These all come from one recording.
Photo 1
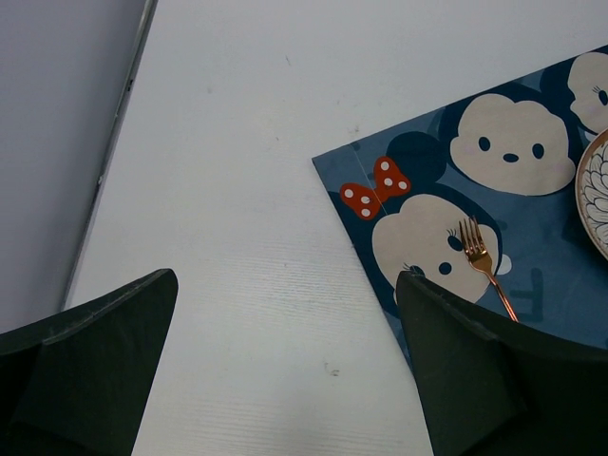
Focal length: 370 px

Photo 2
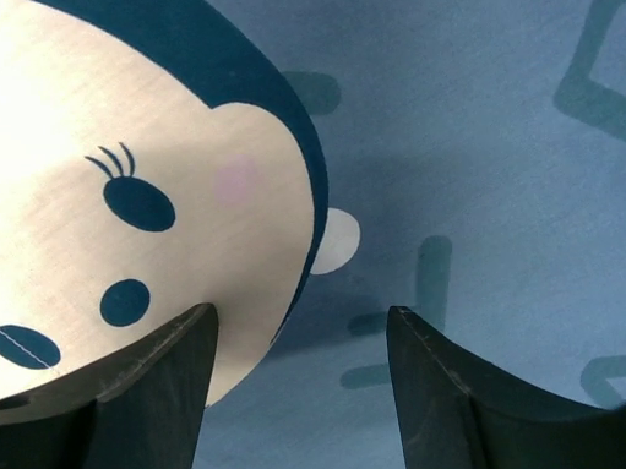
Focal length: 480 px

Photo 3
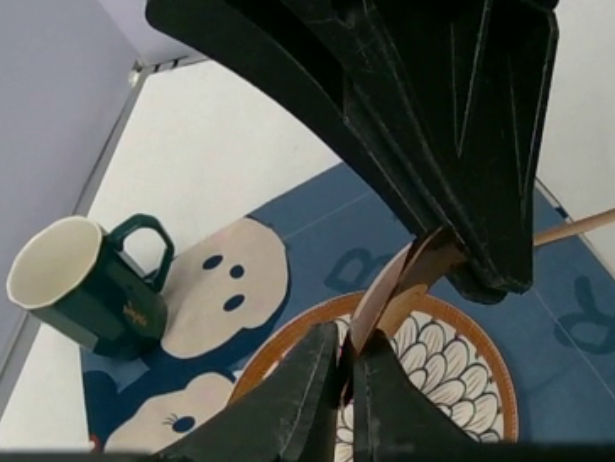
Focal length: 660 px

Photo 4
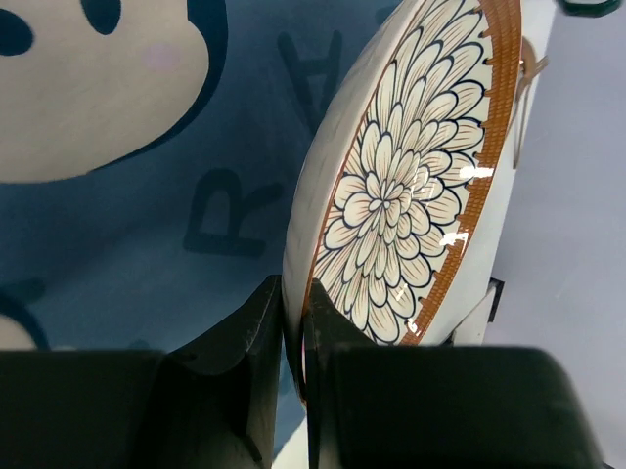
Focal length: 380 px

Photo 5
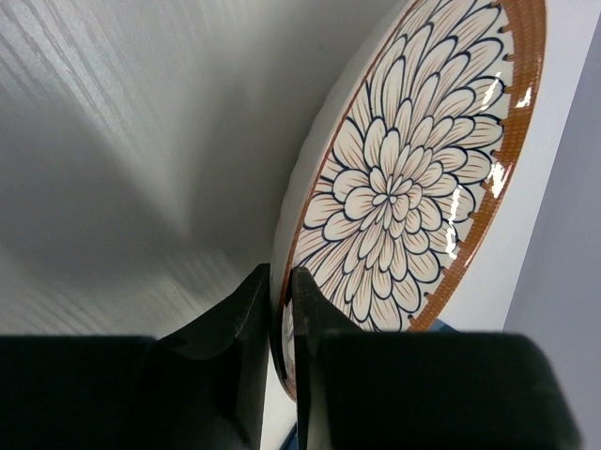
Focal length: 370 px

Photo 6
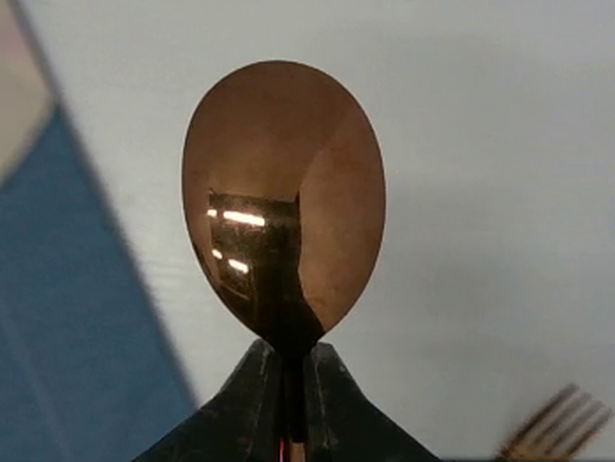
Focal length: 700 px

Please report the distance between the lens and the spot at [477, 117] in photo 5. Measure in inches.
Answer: Somewhere near 8.0 inches.
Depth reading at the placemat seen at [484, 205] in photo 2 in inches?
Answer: That's 5.7 inches.
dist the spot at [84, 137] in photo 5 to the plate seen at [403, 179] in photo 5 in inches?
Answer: Looks like 6.0 inches.
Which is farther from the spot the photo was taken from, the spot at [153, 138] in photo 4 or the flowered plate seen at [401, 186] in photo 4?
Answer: The flowered plate seen at [401, 186] in photo 4, by depth.
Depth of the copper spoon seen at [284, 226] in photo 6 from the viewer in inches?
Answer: It's 5.1 inches away.
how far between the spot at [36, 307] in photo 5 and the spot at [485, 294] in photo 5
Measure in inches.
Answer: It's about 19.4 inches.
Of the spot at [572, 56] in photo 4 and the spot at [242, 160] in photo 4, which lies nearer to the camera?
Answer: The spot at [242, 160] in photo 4 is closer to the camera.
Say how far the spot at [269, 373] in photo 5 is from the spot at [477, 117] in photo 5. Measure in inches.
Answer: ~7.2 inches
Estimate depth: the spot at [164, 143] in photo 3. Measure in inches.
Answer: I'd estimate 29.7 inches.
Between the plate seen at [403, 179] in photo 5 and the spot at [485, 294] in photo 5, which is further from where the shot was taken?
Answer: The spot at [485, 294] in photo 5 is further away.
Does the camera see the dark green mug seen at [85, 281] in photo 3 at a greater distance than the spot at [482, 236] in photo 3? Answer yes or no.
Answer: yes
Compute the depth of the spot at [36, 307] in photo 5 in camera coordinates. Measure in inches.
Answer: Depth: 4.1 inches.
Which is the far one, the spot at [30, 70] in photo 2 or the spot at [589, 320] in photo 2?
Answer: The spot at [589, 320] in photo 2, I'd say.
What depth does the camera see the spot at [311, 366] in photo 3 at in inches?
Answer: 4.6 inches, roughly.
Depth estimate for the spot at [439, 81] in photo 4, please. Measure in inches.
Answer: It's 7.3 inches away.
